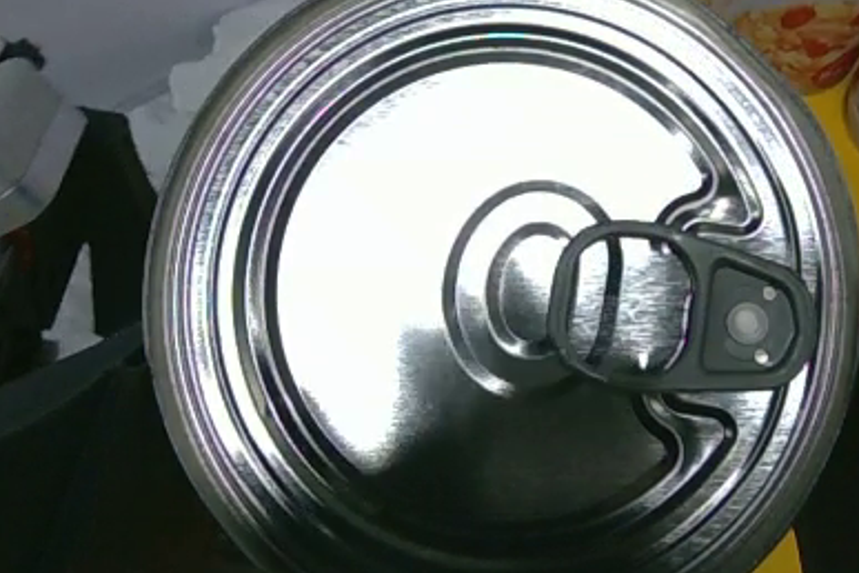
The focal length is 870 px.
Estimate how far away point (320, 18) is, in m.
0.098
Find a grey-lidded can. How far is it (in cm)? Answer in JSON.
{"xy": [509, 298], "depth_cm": 9.7}
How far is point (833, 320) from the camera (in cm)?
9.8
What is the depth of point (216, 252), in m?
0.095
